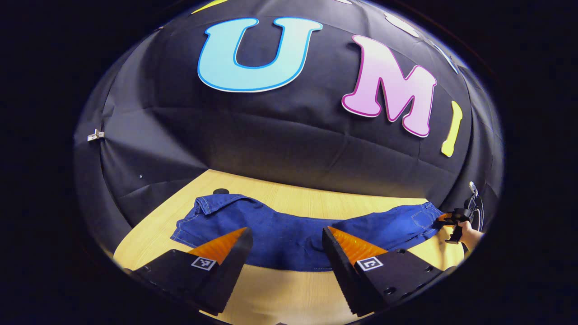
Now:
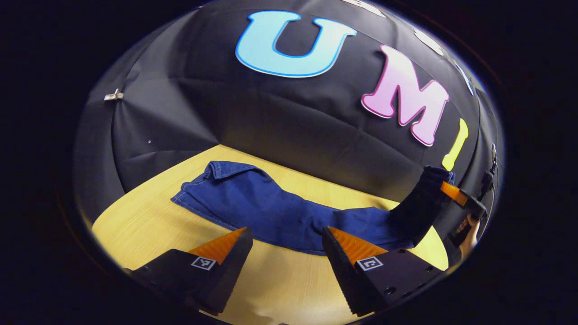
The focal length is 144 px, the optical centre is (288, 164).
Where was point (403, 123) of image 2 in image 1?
[392, 118]
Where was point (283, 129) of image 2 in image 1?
[265, 147]
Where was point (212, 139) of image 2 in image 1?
[200, 165]
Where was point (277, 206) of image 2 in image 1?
[272, 231]
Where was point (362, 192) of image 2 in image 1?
[362, 196]
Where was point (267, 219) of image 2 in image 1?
[264, 245]
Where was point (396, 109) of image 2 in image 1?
[382, 104]
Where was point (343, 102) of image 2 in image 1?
[323, 108]
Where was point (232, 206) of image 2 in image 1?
hidden
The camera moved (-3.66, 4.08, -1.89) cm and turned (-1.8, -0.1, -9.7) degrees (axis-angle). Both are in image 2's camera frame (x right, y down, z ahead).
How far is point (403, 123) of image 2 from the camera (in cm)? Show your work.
Match in image 1: (392, 118)
Lens distortion: too large to triangulate
Depth by eye ≈ 31.3 cm
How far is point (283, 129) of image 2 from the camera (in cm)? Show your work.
Match in image 1: (265, 147)
Lens distortion: too large to triangulate
Depth by eye ≈ 41.7 cm
